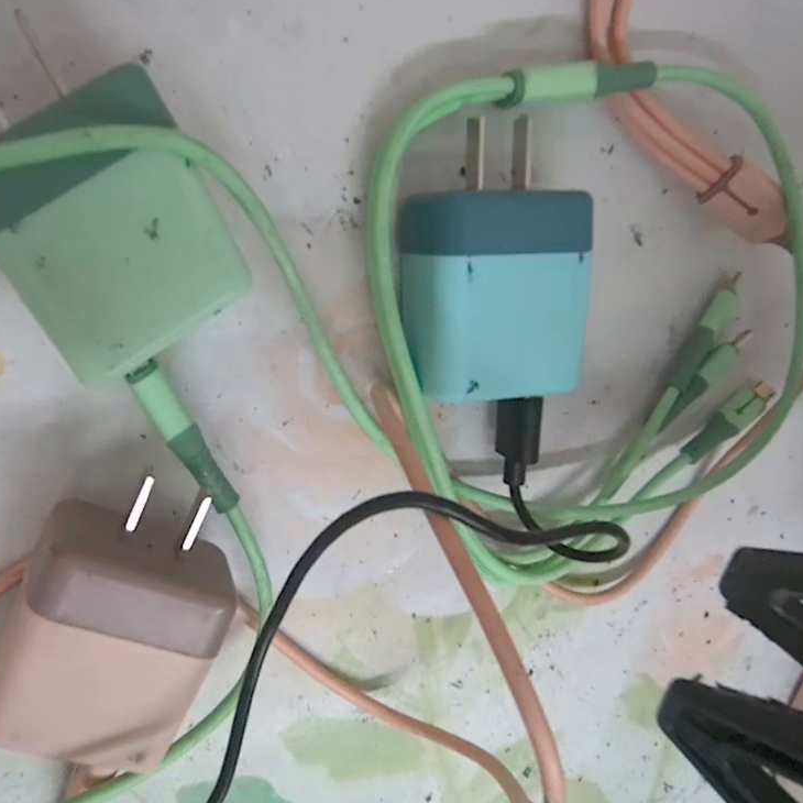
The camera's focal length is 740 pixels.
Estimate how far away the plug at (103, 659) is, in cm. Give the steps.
True size ≈ 5.0 cm
Opposite edges: (64, 760), (155, 529)
Apparent size = √((155 - 64)² + (760 - 529)²) = 248 px
Distance from the camera = focal length · true size / apparent size = 740 · 5.0 / 248 = 14.9 cm
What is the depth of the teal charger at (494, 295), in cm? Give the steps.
True size ≈ 4.5 cm
Opposite edges: (399, 295), (589, 295)
Apparent size = 589 - 399 = 190 px
Distance from the camera = focal length · true size / apparent size = 740 · 4.5 / 190 = 17.5 cm
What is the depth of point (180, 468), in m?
0.179
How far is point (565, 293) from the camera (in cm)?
17.4
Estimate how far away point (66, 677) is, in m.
0.152
